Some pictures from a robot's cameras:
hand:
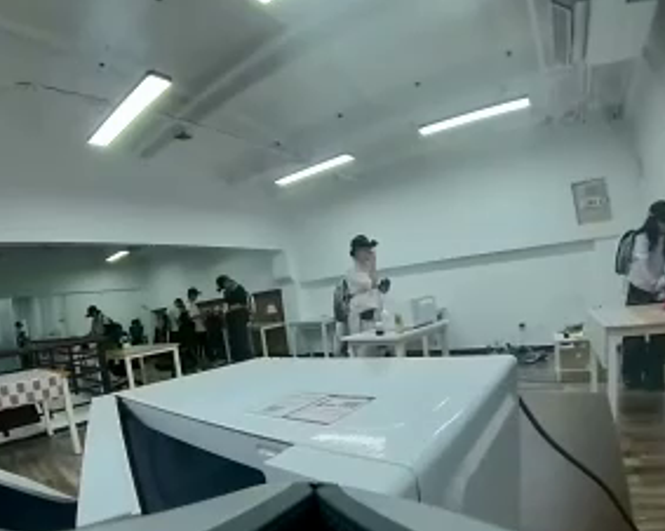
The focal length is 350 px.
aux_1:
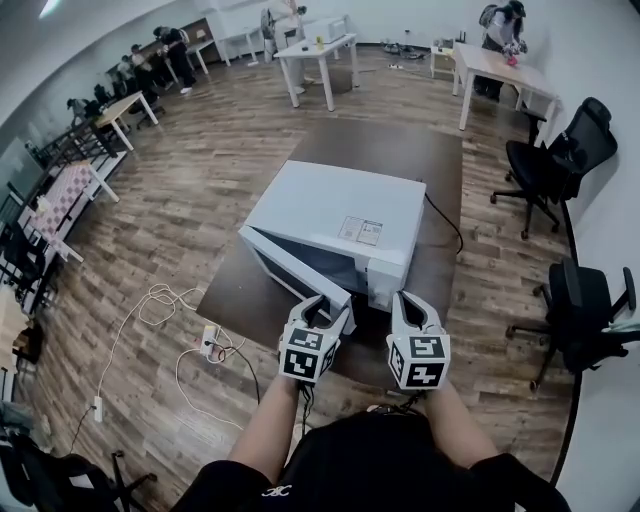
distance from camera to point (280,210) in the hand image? 6.40 m
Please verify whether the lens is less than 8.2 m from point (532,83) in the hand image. yes
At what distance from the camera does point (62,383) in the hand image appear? 2.42 m
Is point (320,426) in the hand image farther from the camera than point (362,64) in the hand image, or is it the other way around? point (362,64) in the hand image
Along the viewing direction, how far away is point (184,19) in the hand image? 2.65 m
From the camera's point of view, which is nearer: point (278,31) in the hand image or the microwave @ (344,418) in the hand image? the microwave @ (344,418) in the hand image
